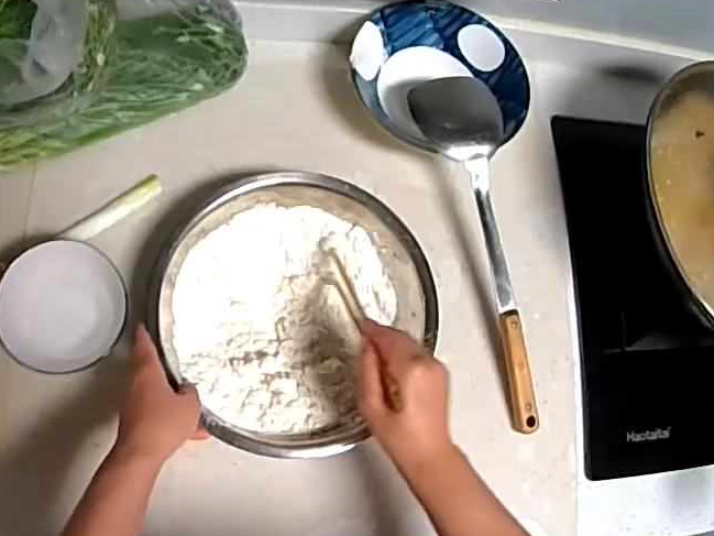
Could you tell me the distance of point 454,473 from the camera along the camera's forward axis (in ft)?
1.598

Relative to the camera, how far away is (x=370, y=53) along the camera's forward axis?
2.349ft

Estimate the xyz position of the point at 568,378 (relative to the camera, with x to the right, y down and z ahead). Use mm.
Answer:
(237, 121, 722)

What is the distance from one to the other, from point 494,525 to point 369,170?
0.425 m

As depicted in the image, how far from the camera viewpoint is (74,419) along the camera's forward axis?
61.3 cm

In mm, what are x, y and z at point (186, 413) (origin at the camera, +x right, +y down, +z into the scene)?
(-133, 117, 519)

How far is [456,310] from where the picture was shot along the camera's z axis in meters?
0.725

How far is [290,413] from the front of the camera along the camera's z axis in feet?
2.018

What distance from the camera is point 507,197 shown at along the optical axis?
79.2 centimetres

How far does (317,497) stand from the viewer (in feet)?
2.075

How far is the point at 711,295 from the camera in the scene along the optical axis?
2.044 ft

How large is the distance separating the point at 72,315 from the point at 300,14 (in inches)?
16.44

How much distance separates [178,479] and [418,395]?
0.878 feet

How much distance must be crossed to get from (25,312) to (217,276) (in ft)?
0.650

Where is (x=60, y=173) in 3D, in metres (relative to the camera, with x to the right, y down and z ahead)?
(-0.320, -0.102, 0.681)

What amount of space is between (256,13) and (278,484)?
1.671 feet

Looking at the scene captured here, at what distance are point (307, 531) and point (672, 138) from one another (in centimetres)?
53.9

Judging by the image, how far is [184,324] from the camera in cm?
65.3
